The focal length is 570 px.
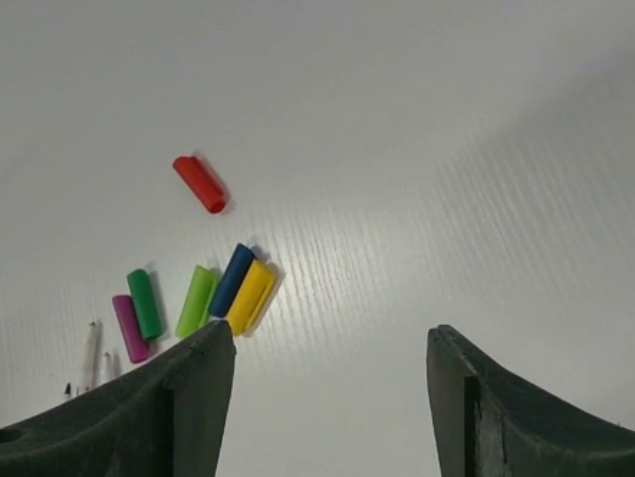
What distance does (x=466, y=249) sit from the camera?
0.831 ft

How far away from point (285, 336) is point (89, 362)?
0.143m

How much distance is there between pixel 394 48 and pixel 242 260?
13.5 centimetres

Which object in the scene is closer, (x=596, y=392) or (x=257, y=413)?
(x=596, y=392)

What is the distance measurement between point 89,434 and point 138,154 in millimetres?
312

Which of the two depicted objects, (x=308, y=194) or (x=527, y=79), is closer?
(x=527, y=79)

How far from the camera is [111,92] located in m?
0.390

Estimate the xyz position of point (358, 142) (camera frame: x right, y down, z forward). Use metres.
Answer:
(0.021, -0.048, 0.289)

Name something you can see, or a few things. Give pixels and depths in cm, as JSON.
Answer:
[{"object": "red cap", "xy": [198, 184], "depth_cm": 32.7}]

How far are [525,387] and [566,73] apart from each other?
0.631ft

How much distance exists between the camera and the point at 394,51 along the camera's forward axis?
0.939 ft

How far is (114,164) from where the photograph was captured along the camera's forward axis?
1.241ft

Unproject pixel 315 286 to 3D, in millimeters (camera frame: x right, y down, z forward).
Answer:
(-1, 25, 290)

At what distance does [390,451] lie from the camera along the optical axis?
25.7 centimetres

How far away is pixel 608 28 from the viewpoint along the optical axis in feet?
0.775

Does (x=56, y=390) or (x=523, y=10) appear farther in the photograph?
(x=56, y=390)

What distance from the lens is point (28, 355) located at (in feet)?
1.293

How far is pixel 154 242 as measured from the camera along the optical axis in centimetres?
35.0
